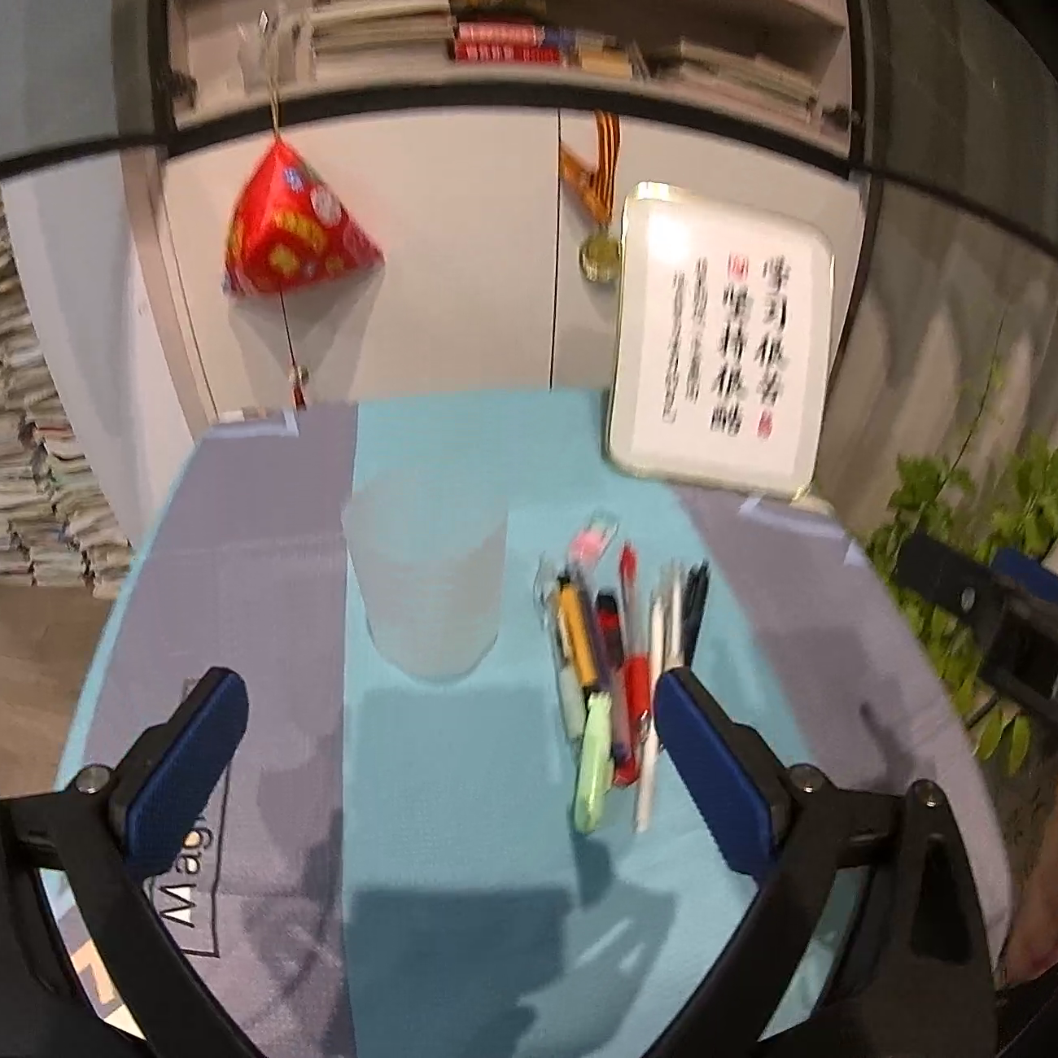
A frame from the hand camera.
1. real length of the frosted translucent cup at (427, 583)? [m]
My estimate is 0.113 metres.
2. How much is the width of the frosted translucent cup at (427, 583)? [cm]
Best guess: 7.0 centimetres.
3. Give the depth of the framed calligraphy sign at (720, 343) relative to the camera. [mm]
The camera is 339 millimetres from the framed calligraphy sign at (720, 343).
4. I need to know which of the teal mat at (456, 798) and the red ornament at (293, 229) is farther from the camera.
I think the red ornament.
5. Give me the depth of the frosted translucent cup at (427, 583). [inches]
Around 8.0 inches.
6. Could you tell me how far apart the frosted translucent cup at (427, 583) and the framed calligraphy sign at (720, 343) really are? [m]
0.311 metres or so.
